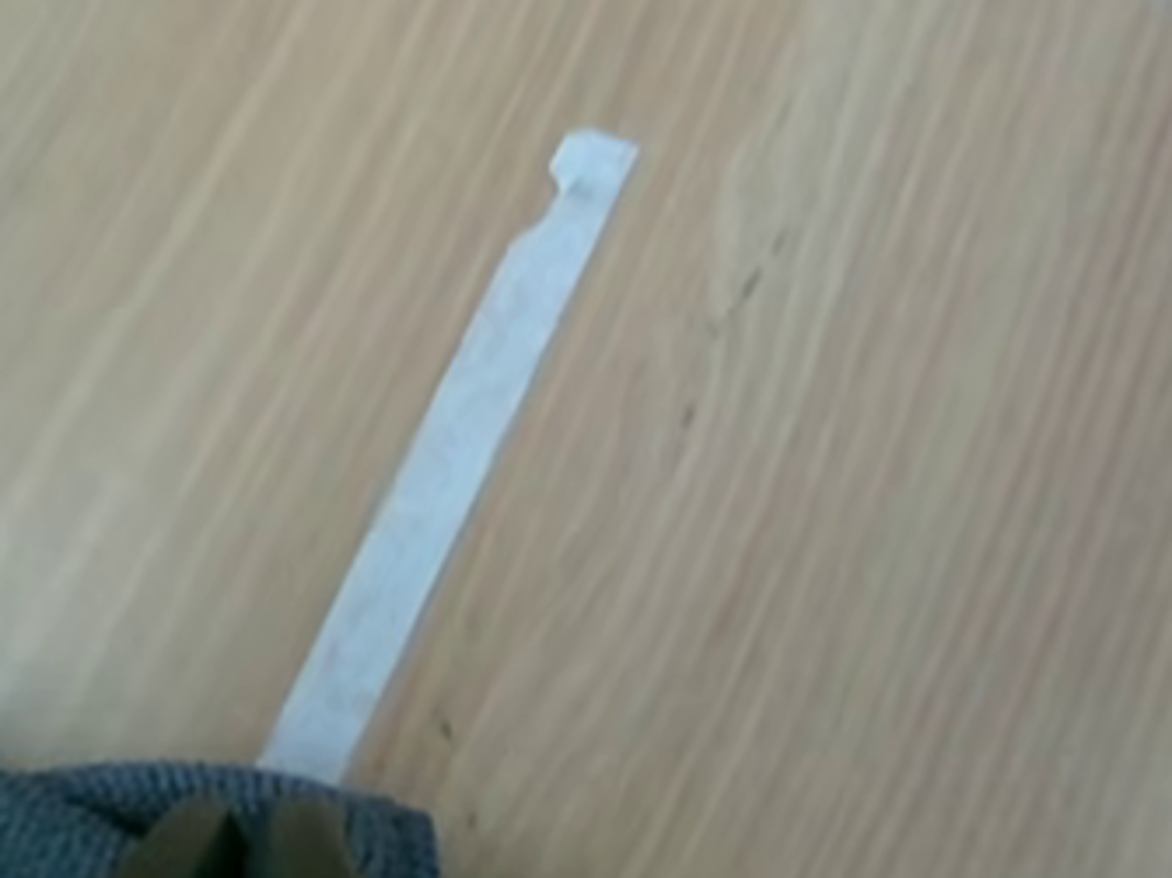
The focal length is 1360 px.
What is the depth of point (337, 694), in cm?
19.2
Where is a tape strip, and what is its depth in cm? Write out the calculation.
Position in the image: (330, 711)
Edge pixels: (297, 776), (604, 135)
Size in the image = √((604 − 297)² + (776 − 135)²) = 711 px
Real size ≈ 10.9 cm
Depth = focal length × real size / size in the image = 1360 × 10.9 / 711 = 20.8 cm
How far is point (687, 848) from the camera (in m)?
0.18
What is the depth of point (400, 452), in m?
0.20
